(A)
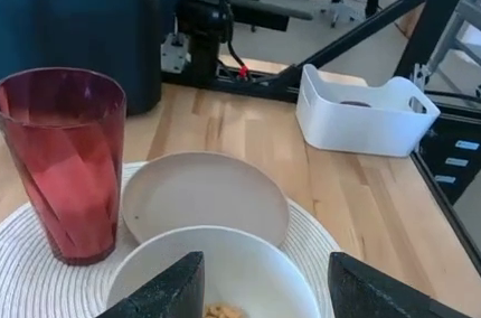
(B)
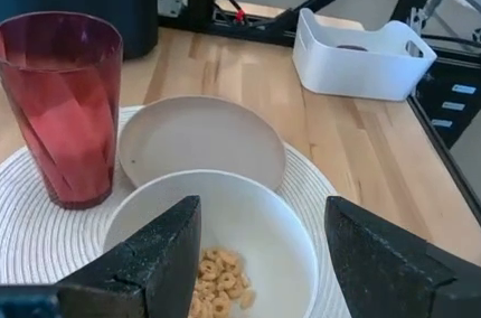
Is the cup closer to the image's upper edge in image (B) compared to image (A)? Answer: yes
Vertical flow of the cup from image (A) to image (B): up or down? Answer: up
